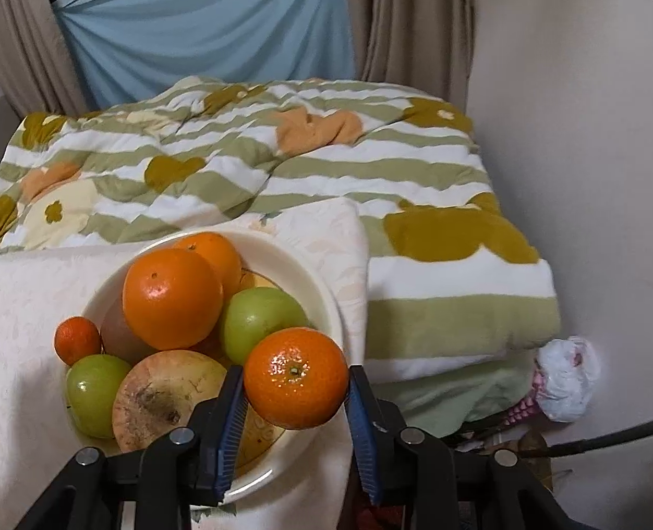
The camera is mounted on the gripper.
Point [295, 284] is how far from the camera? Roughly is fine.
Roughly 22 centimetres.
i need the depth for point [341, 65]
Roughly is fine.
Roughly 121 centimetres.
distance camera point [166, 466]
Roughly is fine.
Roughly 6 centimetres.
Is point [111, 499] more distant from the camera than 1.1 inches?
Yep.
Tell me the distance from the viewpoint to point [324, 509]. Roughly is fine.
Roughly 13 centimetres.
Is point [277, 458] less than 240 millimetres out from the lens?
Yep.
